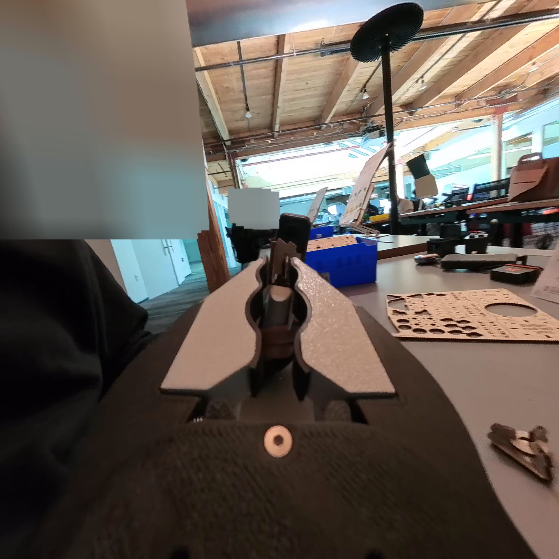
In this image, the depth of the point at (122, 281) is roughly 371.2 cm.
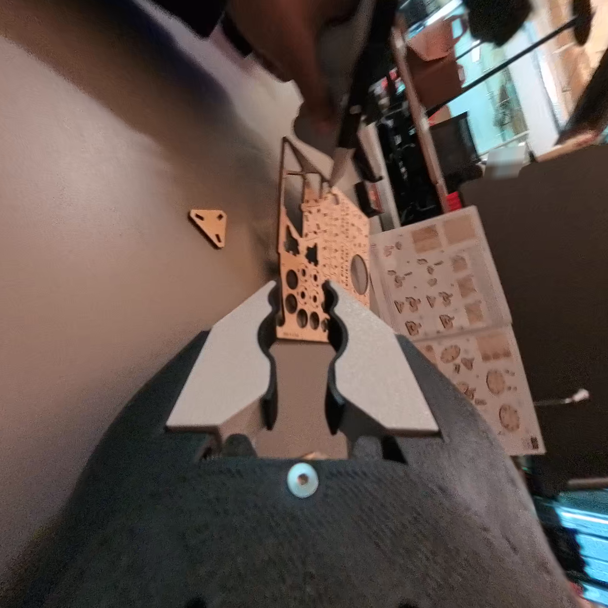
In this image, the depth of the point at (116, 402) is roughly 11.4 cm.
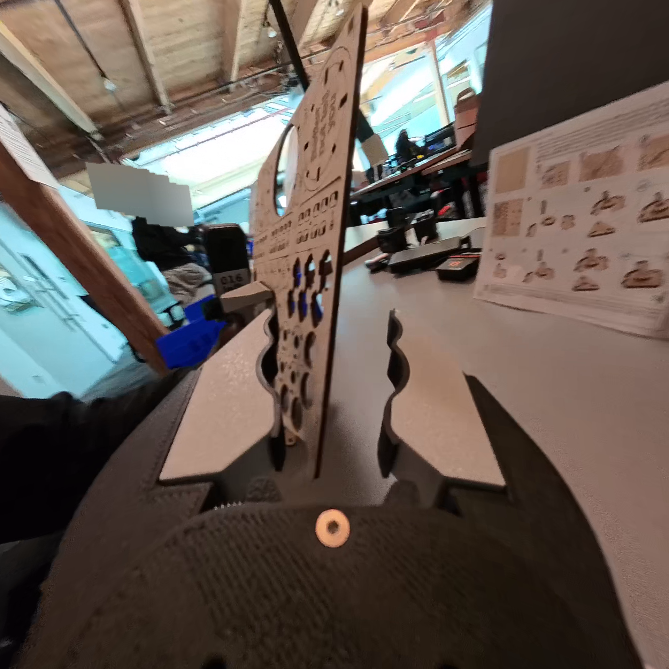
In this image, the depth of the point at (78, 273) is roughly 150.4 cm.
